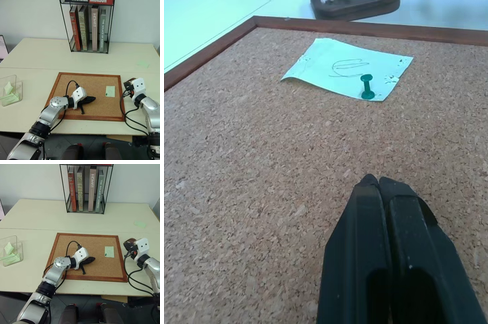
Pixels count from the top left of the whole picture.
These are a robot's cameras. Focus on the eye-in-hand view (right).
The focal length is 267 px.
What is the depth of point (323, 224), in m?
0.102
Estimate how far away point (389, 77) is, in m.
0.162
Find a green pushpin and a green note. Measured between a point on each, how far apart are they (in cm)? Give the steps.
Green pushpin: at (368, 88), depth ≈ 15.0 cm
Green note: at (345, 66), depth ≈ 17.6 cm
Difference across the image ≈ 2.6 cm
Depth difference = 17.6 - 15.0 = 2.6 cm
Straight-line distance = sqrt(difference across the image^2 + depth difference^2) = sqrt(2.6^2 + 2.6^2) = 3.7 cm
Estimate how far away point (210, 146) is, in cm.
13.8
